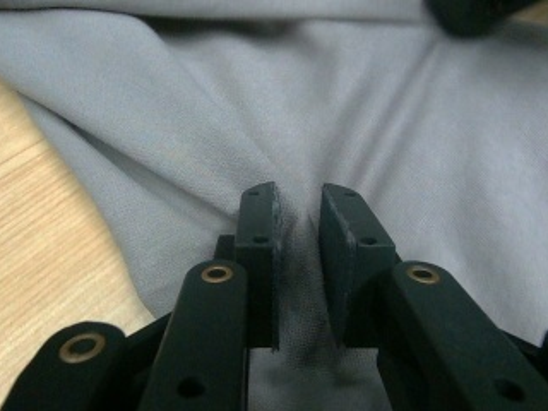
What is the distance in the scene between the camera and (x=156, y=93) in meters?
0.133

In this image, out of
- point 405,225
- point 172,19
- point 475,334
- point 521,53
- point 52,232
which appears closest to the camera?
point 475,334

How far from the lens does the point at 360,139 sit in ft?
0.394

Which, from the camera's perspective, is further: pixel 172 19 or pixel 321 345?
pixel 172 19

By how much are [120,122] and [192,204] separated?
0.043 m

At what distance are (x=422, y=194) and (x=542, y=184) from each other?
0.033m

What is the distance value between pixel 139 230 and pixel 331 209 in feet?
0.172

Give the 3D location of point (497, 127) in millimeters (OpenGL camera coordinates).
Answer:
(71, 25, -119)

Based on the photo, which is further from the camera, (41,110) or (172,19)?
(172,19)

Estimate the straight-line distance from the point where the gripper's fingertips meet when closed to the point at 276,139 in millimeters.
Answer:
31

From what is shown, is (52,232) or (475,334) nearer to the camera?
(475,334)

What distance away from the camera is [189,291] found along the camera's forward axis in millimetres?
66

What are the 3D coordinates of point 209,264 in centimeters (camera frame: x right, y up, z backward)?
(-1.3, -1.2, -7.4)

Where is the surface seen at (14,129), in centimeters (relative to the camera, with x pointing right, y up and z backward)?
(-10.7, 3.1, -14.9)

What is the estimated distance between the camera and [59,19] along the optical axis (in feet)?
0.538

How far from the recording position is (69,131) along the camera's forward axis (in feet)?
0.442

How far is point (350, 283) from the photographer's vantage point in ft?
0.253

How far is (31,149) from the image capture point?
0.141 meters

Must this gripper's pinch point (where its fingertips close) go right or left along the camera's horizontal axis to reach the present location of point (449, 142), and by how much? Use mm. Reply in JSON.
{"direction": "right", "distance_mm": 48}

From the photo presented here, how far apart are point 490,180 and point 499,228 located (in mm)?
15

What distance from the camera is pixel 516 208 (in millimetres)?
100

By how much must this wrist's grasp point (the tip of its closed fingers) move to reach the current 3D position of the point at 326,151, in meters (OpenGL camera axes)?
(0.010, 0.025, -0.004)

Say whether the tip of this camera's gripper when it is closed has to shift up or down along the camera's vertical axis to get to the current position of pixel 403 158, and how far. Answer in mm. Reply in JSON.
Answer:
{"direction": "up", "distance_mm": 22}

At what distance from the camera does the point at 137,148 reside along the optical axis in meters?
0.117

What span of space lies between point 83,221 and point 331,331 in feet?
0.290

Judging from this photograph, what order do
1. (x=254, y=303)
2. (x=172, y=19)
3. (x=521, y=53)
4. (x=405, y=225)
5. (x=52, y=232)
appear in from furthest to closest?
1. (x=172, y=19)
2. (x=521, y=53)
3. (x=52, y=232)
4. (x=405, y=225)
5. (x=254, y=303)

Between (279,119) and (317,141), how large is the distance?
0.017 meters
